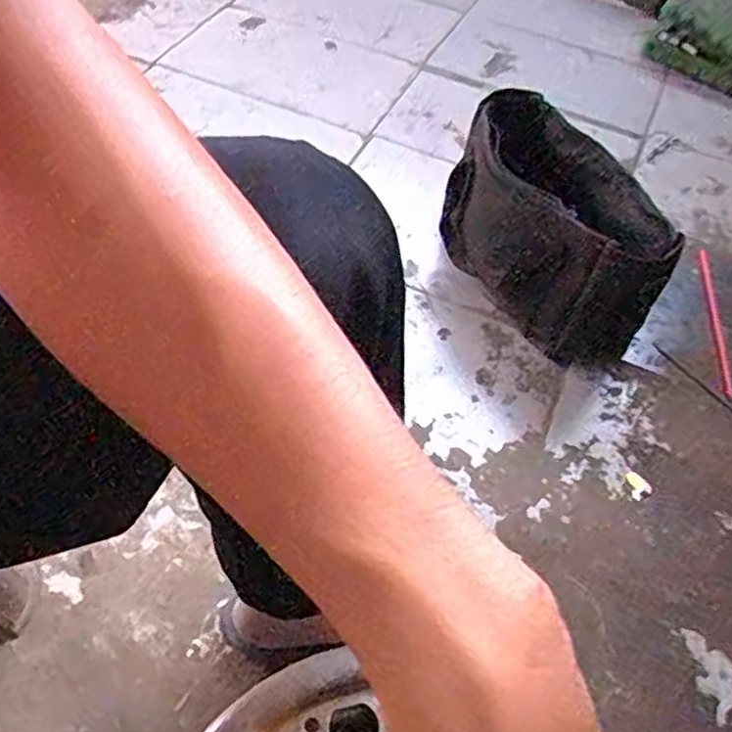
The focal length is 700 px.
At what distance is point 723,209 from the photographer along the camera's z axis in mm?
1064

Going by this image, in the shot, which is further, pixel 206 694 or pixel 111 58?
pixel 206 694

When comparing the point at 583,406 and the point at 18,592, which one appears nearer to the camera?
the point at 18,592

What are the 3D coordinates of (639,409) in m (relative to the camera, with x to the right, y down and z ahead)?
(0.322, 0.051, 0.824)

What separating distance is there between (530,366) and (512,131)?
0.926 ft

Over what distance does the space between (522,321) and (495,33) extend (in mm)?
671

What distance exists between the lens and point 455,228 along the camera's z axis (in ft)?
3.067

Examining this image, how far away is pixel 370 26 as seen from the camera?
1274 millimetres

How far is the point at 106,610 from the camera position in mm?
634

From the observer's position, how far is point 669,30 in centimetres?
116.8

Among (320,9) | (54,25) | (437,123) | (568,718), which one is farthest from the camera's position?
(320,9)

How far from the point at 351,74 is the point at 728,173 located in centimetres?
64.7

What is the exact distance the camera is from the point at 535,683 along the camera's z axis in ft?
0.537

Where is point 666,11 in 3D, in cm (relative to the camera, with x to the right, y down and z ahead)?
(49.1, -57.9, 114.8)

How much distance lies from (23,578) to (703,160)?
3.554 ft

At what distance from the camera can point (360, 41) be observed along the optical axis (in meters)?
1.267

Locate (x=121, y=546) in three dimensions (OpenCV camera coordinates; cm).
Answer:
(-23.7, 17.5, 67.1)

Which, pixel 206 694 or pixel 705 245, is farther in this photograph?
pixel 705 245

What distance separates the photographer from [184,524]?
2.263 ft

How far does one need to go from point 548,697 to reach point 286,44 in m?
1.359

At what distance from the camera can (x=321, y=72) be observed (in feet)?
4.202

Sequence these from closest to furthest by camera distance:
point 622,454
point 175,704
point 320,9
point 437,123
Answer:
1. point 175,704
2. point 622,454
3. point 437,123
4. point 320,9

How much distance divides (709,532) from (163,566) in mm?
554
